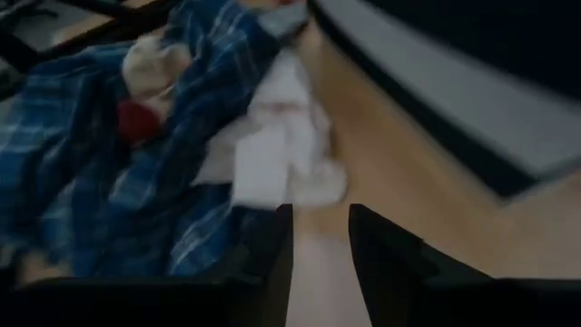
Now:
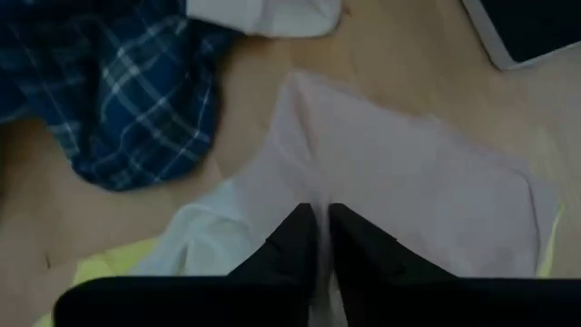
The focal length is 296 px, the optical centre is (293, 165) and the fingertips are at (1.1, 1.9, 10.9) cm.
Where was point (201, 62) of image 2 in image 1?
[244, 231]
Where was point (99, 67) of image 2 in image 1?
[173, 243]
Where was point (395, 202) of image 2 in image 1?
out of view
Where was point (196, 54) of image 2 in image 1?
[241, 226]
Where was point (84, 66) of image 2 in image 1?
[162, 245]
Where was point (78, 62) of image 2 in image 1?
[160, 241]
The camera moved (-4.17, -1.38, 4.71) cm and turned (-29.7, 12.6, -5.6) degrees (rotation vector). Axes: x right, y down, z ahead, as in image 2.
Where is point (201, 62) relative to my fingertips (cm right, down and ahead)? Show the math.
In image 1: (244, 231)
Lens distortion: small
Corrected for the turn = (244, 231) rotated by (29.7, -12.6, 5.6) degrees = (171, 63)
Disparity in x = 171 - 201 = -30 px
Pixels from centre = 171 - 293 = -122 px
Depth = (focal length * move right - pixels from centre * move ahead) / disparity = (296 * (-4.17) - (-122) * 4.71) / (-30) = (-1234.32 - (-574.62)) / (-30) = -659.7 / (-30) = 22.0 cm
Right of the camera = (x - centre x) * depth / focal length = (201 - 293) * 22.0 / 296 = -6.8 cm
Down from the camera = (y - centre y) * depth / focal length = (62 - 165) * 22.0 / 296 = -7.7 cm
From the fingertips = (right, down, depth) - fingertips = (-6.8, -7.7, 22.0) - (1.1, 1.9, 10.9) = (-7.9, -9.6, 11.1) cm
Between the fingers? no
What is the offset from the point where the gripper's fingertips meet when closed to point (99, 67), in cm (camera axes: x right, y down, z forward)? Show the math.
In image 1: (173, 243)
Lens distortion: small, but the shift is too small to rely on once the turn is undone
Depth: about 20.6 cm
Right of the camera: about -13.7 cm
Down from the camera: about -6.9 cm
From the fingertips = (right, down, depth) - fingertips = (-13.7, -6.9, 20.6) - (1.1, 1.9, 10.9) = (-14.8, -8.8, 9.7) cm
Between the fingers? no
